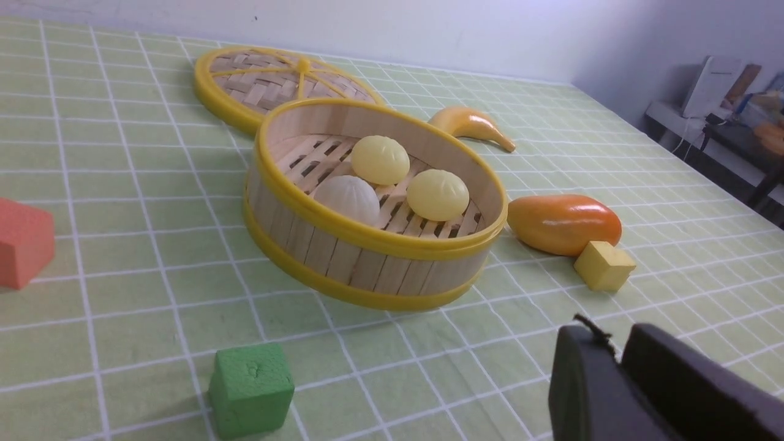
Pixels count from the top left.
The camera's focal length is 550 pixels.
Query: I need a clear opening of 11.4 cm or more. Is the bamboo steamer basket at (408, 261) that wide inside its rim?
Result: yes
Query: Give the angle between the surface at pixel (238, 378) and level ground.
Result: around 1 deg
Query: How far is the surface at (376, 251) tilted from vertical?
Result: around 0 deg
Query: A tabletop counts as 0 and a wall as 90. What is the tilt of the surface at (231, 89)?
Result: around 10 deg
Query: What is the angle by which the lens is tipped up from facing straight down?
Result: around 59 deg
